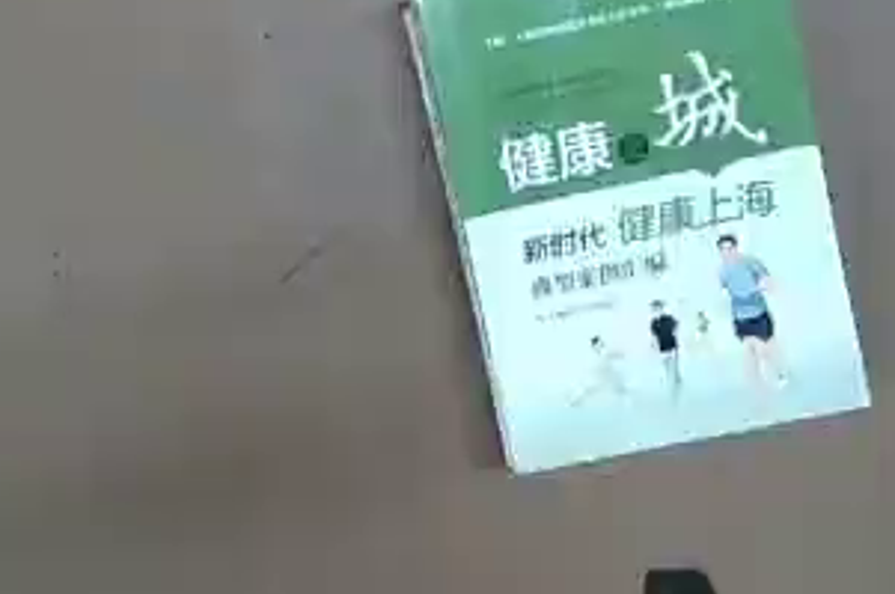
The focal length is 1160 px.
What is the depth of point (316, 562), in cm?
59.4
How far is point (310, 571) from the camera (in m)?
0.595
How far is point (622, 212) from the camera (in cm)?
54.4
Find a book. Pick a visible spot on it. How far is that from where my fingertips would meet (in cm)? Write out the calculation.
Where the fingertips would meet: at (315, 577), depth ≈ 15.6 cm
Book: at (616, 93), depth ≈ 54.0 cm
Forward = object depth - fingertip depth = 54.0 - 15.6 = 38.4 cm
Right of the fingertips ≈ 12.0 cm
Down from the fingertips ≈ -9.3 cm
Straight-line distance = √(forward² + right² + down²) = √(38.4² + 12.0² + (-9.3)²) = 41.3 cm
